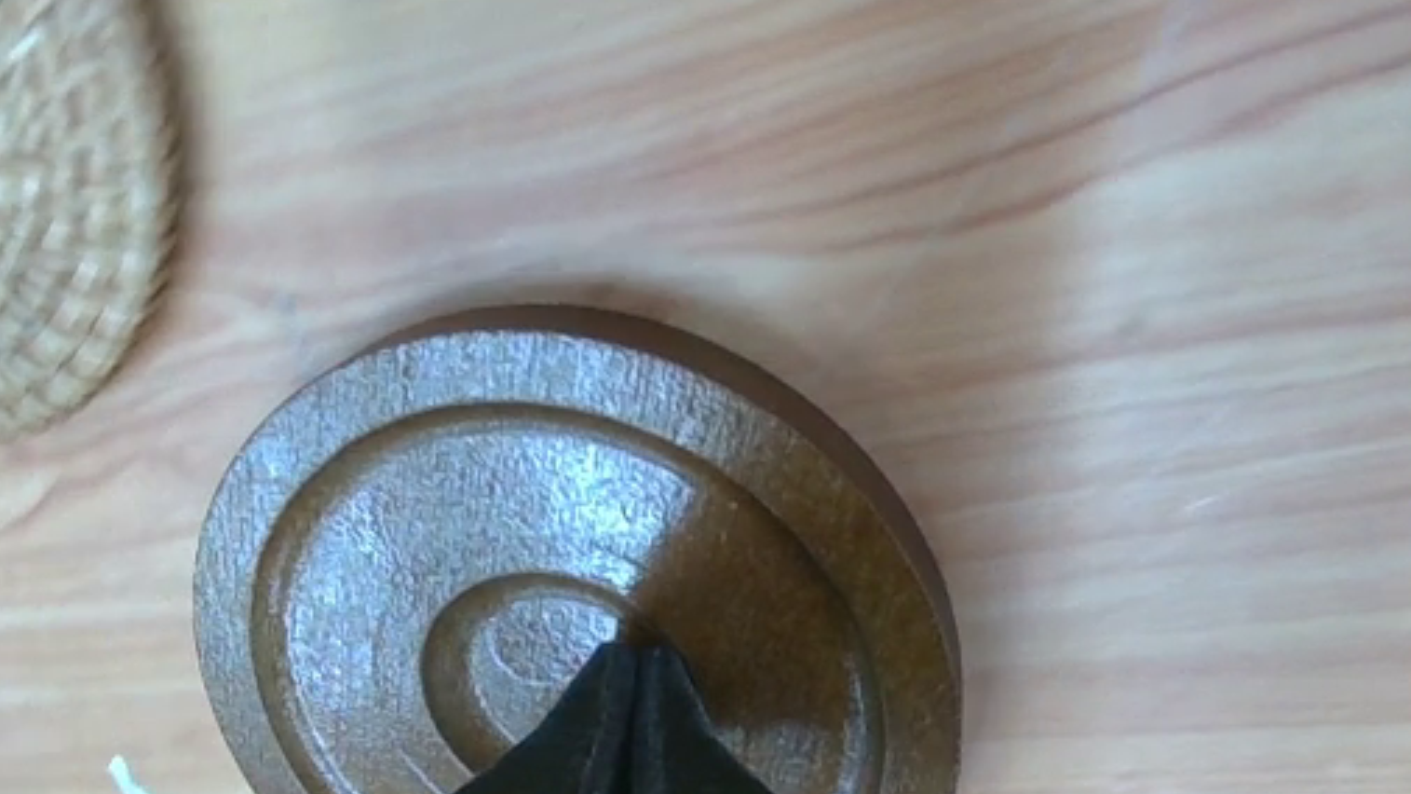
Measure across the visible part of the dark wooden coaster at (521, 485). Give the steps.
Real size: about 10.4 cm
Edges: (196, 572), (942, 586)
Size in pixels = sqrt((942 - 196)^2 + (586 - 572)^2) = 746 px
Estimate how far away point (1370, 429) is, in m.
0.119
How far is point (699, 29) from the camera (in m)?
0.117
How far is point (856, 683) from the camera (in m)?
0.136
